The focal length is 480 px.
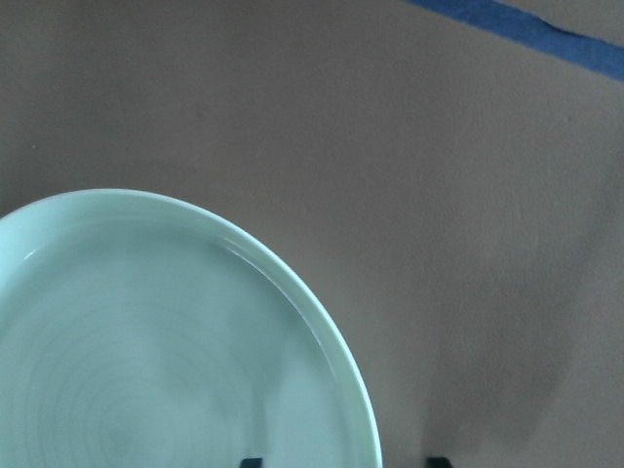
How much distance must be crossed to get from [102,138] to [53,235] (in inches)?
1.68

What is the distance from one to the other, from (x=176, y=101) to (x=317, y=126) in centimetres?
5.8

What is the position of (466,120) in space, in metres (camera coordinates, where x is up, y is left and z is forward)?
(0.039, -0.039, 0.162)

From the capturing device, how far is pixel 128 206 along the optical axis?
0.176m

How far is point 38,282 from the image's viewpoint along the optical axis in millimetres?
189

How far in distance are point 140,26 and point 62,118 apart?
5.0cm

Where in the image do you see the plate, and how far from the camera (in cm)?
(147, 370), 18.4 cm

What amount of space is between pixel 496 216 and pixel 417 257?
0.030m

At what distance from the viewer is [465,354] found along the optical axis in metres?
0.162

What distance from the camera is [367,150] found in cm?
16.9

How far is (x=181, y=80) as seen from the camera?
0.599 feet

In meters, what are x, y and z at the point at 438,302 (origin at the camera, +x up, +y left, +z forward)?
(-0.024, -0.029, 0.164)

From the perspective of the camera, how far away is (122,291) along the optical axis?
185 millimetres

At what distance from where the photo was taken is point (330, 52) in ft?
0.561

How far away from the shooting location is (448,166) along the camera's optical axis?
16.3 centimetres
